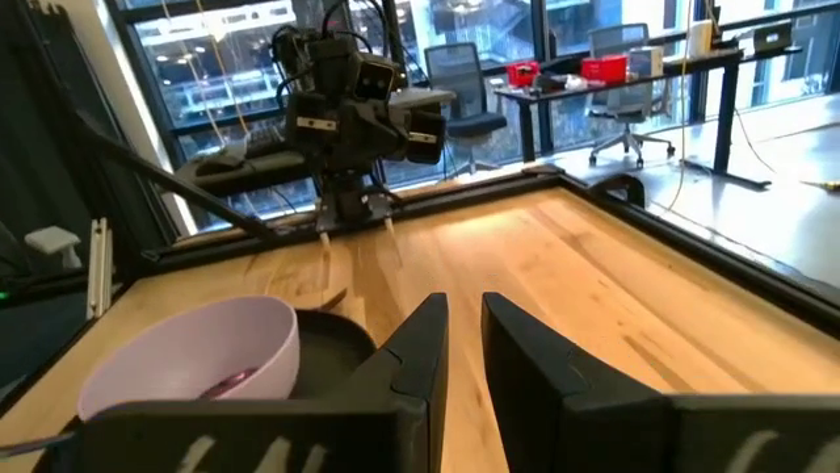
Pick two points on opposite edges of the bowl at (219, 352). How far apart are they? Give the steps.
Physical size ≈ 14.7 cm
Opposite edges: (100, 366), (298, 344)
Apparent size = √((298 − 100)² + (366 − 344)²) = 199 px
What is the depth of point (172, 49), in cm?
333.6
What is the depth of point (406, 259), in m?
0.59
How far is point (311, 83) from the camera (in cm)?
54.2
